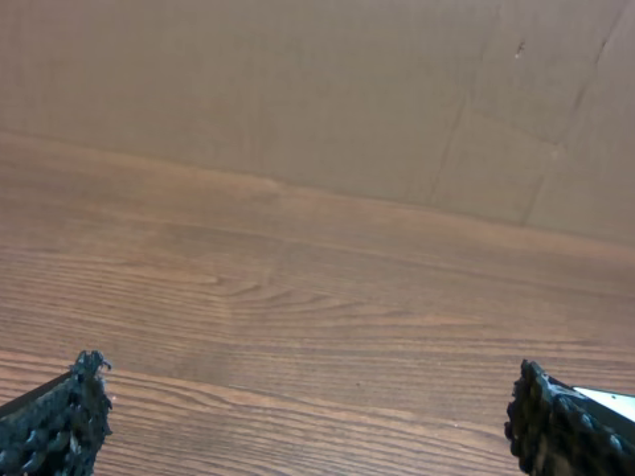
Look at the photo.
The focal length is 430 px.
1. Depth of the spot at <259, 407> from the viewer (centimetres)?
28.8
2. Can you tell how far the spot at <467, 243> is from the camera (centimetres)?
55.5
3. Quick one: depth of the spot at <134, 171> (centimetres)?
57.1
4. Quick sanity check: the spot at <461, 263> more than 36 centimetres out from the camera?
yes
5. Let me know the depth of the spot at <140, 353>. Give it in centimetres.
30.9
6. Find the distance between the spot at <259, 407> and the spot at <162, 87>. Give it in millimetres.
460
